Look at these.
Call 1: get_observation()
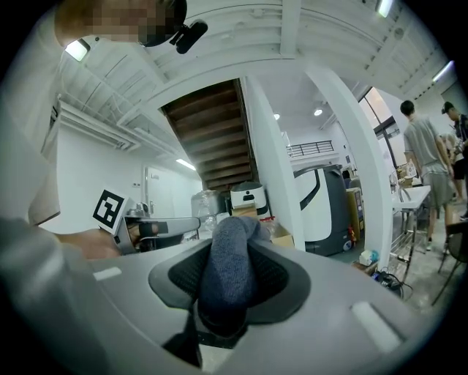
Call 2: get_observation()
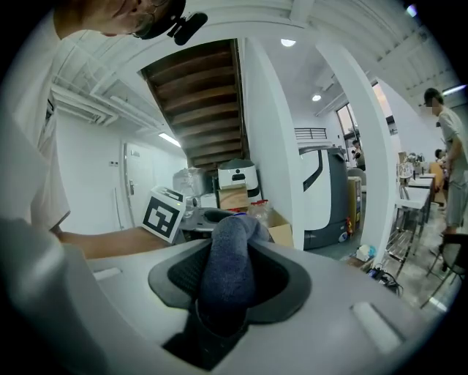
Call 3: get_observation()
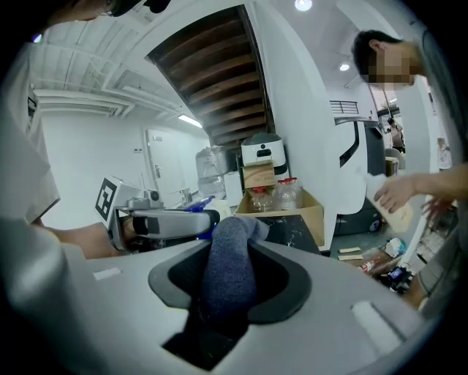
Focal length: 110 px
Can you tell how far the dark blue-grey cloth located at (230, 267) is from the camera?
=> 0.2ft
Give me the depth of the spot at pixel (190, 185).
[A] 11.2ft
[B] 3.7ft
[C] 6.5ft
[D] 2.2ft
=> [A]
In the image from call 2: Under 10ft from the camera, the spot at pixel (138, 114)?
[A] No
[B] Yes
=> [B]
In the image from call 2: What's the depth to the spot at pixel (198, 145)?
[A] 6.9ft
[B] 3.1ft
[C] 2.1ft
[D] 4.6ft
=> [A]
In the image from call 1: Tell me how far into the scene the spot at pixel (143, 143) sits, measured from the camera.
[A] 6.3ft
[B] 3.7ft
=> [A]
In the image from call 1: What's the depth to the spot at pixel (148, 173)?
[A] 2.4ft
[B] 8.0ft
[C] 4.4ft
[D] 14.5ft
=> [B]
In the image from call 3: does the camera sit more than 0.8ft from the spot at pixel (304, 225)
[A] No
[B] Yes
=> [B]
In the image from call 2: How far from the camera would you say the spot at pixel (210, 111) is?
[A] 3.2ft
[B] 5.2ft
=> [B]
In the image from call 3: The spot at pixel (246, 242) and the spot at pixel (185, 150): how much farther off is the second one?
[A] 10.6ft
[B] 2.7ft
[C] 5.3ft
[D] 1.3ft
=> [A]
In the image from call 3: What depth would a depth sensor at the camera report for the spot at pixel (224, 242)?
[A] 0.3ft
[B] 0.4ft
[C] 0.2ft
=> [A]
